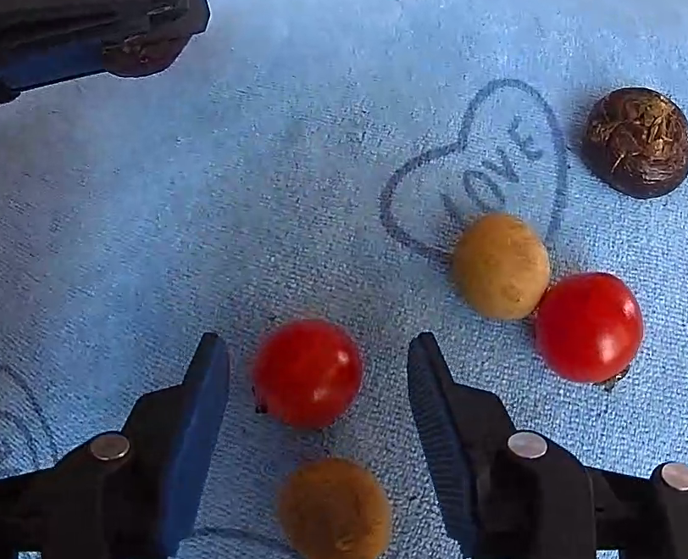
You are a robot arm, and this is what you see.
[INFO] camera range to pixel x=576, y=374: 0.12 m
[INFO] Euclidean distance pixel x=212, y=32 to pixel x=681, y=202: 0.20 m
[INFO] spatial distance pixel x=134, y=380 to pixel x=321, y=164: 0.09 m
